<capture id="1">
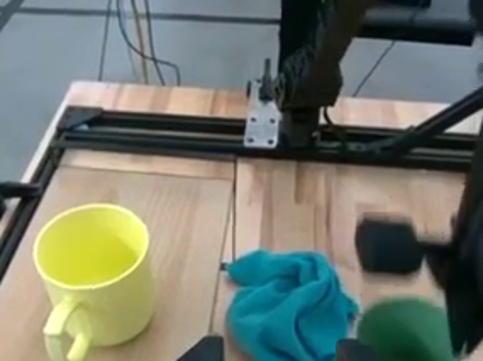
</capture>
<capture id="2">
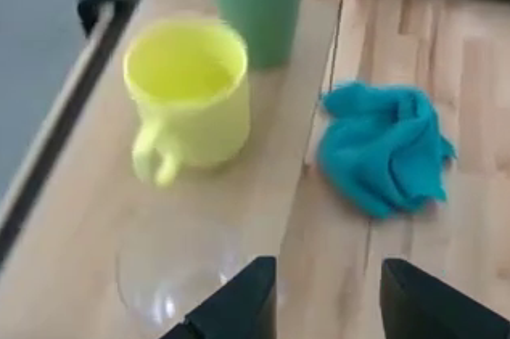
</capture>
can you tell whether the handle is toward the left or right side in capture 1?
left
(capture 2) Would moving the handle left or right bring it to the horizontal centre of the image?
right
